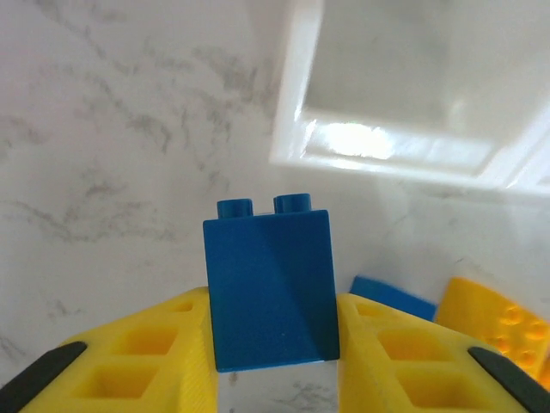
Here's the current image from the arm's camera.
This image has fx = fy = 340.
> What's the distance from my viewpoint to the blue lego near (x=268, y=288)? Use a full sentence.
The z-distance from the camera to the blue lego near (x=268, y=288) is 0.085 m.
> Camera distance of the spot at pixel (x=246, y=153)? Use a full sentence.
The z-distance from the camera to the spot at pixel (x=246, y=153) is 0.188 m.
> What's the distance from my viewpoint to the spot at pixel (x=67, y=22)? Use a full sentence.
Along the camera's viewing axis, the spot at pixel (x=67, y=22) is 0.183 m out.
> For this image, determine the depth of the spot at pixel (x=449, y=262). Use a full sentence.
From where the picture was taken, the spot at pixel (x=449, y=262) is about 0.196 m away.
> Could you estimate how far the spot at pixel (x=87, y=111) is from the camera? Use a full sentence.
The camera is separated from the spot at pixel (x=87, y=111) by 0.179 m.
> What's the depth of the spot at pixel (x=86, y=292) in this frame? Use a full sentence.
In camera coordinates, the spot at pixel (x=86, y=292) has a depth of 0.168 m.
